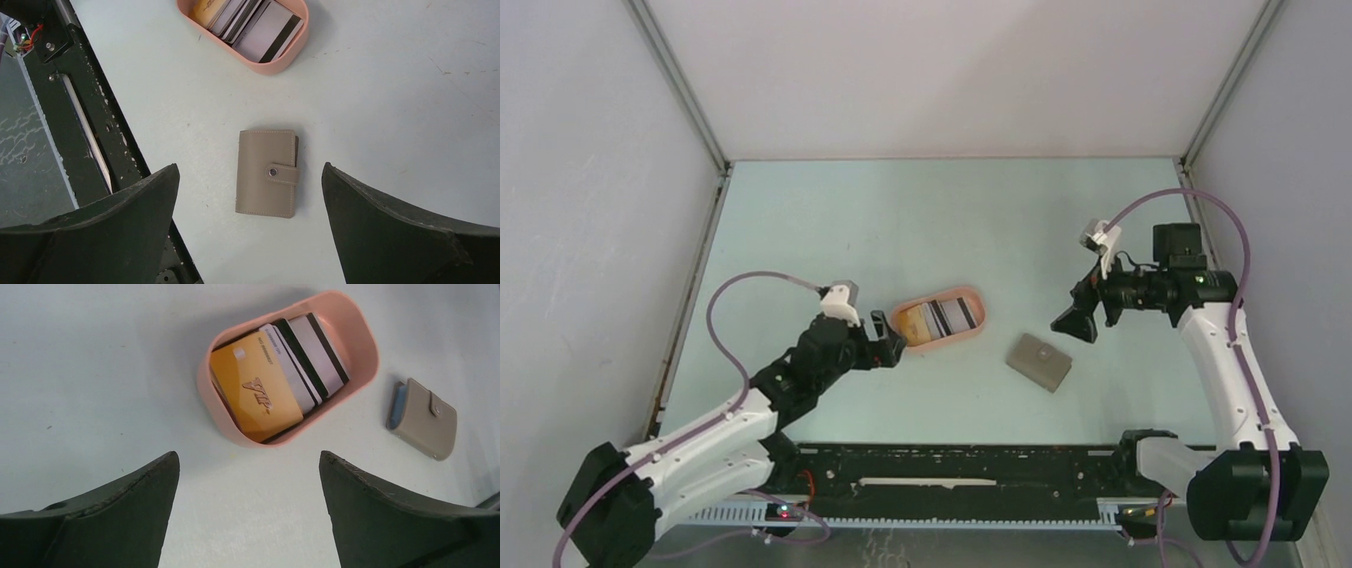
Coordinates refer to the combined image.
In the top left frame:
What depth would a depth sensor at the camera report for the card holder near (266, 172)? around 0.306 metres
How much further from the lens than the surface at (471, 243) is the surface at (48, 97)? around 0.390 metres
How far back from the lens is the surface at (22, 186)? around 0.428 metres
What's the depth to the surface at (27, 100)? around 0.450 metres
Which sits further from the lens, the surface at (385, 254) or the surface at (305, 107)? the surface at (305, 107)
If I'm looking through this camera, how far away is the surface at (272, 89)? around 0.346 metres
